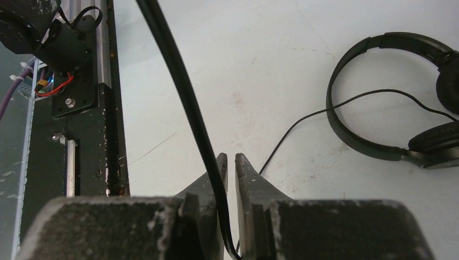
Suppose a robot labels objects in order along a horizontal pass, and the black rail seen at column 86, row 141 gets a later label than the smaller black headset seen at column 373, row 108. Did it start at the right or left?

right

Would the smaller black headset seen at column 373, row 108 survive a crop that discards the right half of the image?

no

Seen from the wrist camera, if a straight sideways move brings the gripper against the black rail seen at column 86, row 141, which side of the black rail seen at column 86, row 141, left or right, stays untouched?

left

